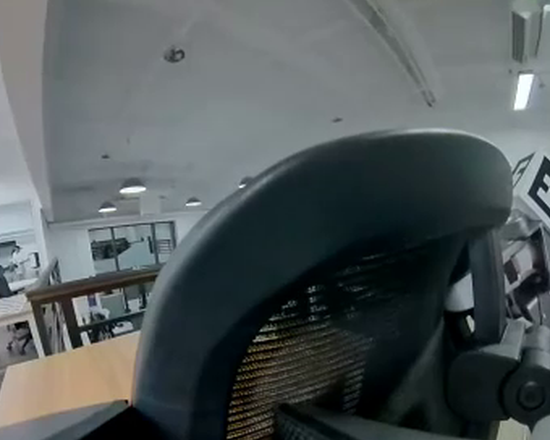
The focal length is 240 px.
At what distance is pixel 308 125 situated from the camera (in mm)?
5602

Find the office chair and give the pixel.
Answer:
[337, 300]

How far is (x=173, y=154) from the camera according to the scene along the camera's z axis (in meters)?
5.719

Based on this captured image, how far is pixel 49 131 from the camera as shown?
3149mm

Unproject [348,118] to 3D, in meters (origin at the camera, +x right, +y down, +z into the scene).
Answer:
(1.604, -2.178, 5.458)

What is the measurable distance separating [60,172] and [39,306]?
5.785m

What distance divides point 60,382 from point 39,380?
96mm

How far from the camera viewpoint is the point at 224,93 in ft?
12.958

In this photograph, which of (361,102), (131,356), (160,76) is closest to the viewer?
(131,356)

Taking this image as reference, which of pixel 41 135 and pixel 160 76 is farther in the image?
pixel 160 76

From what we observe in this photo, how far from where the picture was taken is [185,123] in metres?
4.556

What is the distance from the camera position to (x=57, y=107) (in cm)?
276.8

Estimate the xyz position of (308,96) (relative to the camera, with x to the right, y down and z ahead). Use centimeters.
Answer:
(64.5, -220.9, 449.3)

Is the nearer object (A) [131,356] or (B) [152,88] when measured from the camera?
(A) [131,356]

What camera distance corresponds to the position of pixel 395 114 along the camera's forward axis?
5.292m

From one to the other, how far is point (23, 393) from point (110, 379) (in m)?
0.302

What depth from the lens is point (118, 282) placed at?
1.043m

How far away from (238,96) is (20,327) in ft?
15.480
